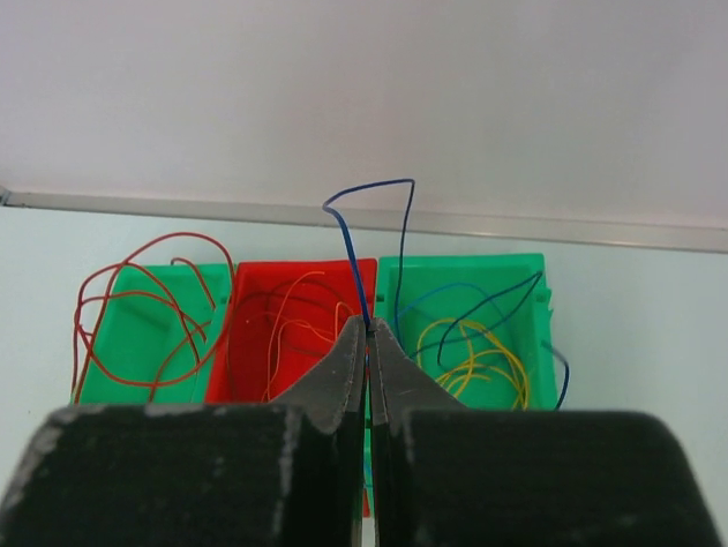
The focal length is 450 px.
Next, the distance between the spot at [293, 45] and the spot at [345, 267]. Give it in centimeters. 16.2
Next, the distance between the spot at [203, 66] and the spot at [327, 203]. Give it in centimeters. 18.8
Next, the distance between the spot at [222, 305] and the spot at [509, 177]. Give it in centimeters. 26.5
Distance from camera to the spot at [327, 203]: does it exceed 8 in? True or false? True.
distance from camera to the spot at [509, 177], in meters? 0.389
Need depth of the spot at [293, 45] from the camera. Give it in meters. 0.315
